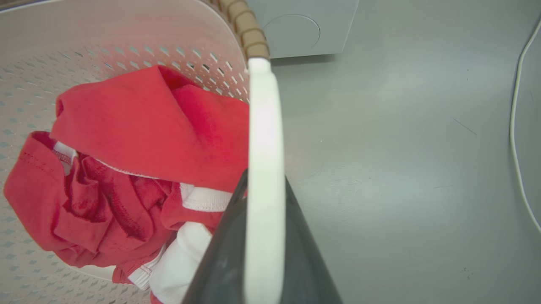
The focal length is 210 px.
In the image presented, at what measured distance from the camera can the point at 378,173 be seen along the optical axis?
23.8 centimetres

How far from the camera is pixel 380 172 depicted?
0.782ft
